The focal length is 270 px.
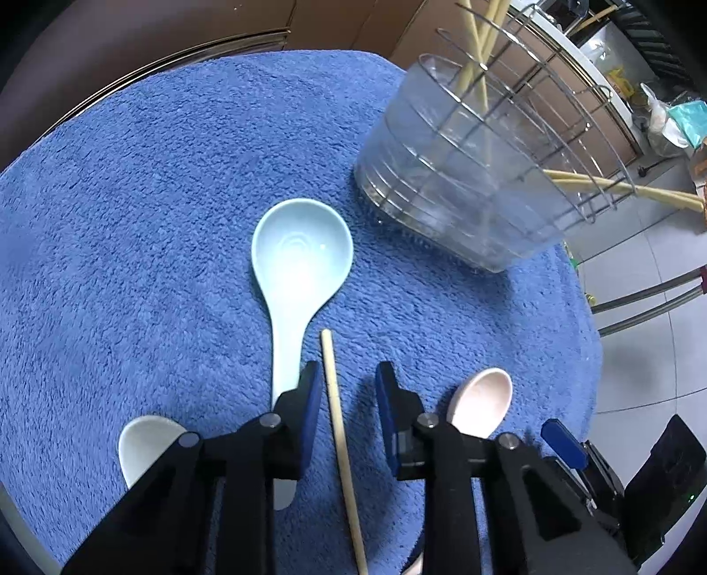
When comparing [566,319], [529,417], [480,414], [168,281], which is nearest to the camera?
[168,281]

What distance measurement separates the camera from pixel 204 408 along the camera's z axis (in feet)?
0.326

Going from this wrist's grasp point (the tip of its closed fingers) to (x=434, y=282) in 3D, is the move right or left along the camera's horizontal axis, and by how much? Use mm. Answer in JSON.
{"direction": "right", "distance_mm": 54}

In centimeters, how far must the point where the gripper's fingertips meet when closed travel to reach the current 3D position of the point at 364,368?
0.8

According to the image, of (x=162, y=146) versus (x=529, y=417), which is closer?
(x=162, y=146)

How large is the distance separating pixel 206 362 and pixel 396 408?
0.270ft

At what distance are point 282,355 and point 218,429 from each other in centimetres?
4.6

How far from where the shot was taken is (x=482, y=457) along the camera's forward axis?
0.067 meters

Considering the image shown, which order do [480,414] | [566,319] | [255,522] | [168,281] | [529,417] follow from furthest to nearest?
[566,319] > [529,417] > [480,414] > [168,281] > [255,522]

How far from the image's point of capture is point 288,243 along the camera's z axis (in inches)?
4.73

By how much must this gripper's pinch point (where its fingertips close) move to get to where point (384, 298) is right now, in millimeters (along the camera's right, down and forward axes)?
(19, -34, 19)

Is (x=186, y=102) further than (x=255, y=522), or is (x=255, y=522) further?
(x=186, y=102)

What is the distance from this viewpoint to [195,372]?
0.337 ft

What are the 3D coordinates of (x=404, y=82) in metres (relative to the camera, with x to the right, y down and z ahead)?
(0.026, -0.100, 0.095)

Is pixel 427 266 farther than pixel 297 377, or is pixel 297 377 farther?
pixel 427 266

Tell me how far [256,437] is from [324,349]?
6.1cm

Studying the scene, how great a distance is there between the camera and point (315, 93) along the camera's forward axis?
0.192 meters

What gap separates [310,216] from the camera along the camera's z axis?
123 millimetres

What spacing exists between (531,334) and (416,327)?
12.8 cm

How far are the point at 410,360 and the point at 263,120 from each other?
191 mm

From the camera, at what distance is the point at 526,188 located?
0.097 meters

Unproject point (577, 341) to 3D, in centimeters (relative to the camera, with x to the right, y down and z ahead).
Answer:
(26.8, 5.1, 23.2)

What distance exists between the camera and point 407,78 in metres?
0.093

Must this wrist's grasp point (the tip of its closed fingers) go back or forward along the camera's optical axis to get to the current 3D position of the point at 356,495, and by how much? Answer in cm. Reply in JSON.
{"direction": "back", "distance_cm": 2.1}

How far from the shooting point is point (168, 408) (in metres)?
0.093

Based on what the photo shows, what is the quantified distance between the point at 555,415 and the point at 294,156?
30.8cm

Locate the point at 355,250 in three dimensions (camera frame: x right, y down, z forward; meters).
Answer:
(0.003, -0.027, 0.152)
